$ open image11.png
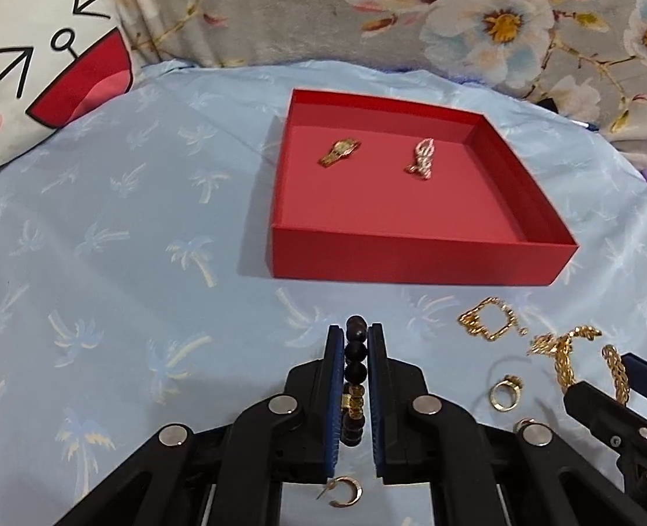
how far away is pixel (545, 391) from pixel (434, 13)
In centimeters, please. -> 52 centimetres
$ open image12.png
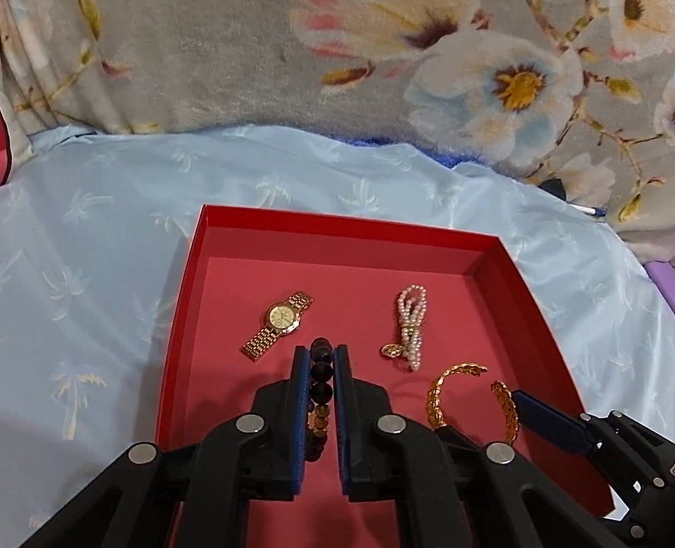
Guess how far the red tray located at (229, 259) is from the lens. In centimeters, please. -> 26 centimetres
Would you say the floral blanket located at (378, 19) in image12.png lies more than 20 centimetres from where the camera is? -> Yes
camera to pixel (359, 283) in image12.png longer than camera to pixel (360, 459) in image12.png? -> Yes
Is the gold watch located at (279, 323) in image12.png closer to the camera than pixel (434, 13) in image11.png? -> Yes
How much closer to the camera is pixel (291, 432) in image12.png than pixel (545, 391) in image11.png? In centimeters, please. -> 13 centimetres
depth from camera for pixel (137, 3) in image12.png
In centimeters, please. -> 22 centimetres
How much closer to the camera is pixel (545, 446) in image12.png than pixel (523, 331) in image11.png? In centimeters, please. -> 4 centimetres
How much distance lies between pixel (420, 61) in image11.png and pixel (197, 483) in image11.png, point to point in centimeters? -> 61 centimetres
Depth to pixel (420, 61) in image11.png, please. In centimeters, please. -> 50 centimetres
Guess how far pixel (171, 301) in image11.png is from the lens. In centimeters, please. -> 23 centimetres
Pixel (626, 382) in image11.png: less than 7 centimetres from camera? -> No
